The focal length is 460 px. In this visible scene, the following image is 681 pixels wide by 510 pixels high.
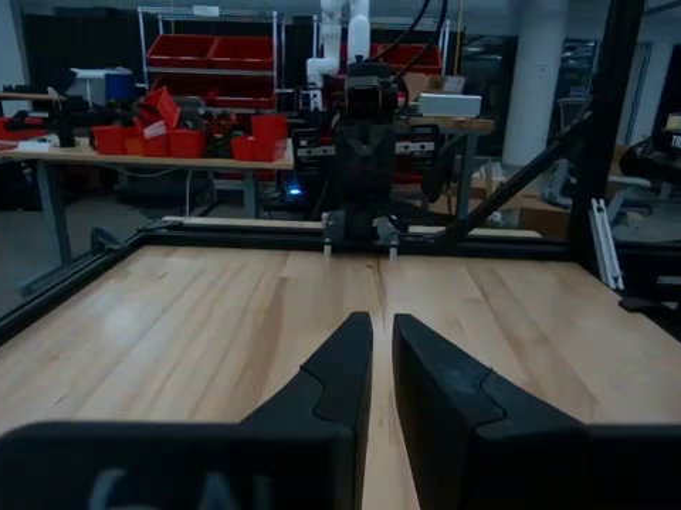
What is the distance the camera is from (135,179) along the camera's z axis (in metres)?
3.230

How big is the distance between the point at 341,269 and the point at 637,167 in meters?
0.527

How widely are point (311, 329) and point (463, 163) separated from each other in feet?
6.988

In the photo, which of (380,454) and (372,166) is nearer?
(380,454)

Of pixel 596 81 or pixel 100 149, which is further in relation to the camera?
pixel 100 149

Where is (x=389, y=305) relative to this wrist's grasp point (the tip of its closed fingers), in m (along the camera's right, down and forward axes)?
(0.051, 0.044, 0.480)

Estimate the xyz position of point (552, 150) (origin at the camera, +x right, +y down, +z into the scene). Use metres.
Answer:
(0.339, -0.167, 0.729)

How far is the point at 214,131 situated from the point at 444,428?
2505 millimetres

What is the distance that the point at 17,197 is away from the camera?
4.463 metres

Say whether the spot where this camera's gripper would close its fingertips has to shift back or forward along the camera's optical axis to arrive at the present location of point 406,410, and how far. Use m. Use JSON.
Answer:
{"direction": "back", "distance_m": 0.018}

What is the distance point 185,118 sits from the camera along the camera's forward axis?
2.440 metres

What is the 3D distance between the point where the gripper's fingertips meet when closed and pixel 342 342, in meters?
0.024

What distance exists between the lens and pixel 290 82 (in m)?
4.709

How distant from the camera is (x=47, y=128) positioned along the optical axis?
2729mm

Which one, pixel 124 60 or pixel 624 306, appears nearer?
pixel 624 306

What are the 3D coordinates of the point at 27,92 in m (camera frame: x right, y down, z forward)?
(-3.281, -1.705, 4.830)

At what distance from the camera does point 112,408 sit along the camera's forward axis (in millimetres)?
372

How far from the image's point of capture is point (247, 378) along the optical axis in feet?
1.407

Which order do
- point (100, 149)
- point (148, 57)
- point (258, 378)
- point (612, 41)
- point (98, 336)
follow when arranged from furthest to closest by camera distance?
point (148, 57) → point (100, 149) → point (612, 41) → point (98, 336) → point (258, 378)

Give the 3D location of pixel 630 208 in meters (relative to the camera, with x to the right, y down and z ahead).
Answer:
(1.854, -0.295, 2.891)

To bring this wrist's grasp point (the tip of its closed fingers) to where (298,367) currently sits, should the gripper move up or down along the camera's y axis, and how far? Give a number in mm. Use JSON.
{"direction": "down", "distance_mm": 90}

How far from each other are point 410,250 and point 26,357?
55.7 centimetres

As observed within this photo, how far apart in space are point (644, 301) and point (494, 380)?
0.660 m

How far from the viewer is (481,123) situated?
90.71 inches

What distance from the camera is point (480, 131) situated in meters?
2.312

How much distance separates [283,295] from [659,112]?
588.8 cm

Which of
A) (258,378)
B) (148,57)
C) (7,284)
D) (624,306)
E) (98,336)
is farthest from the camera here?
(148,57)
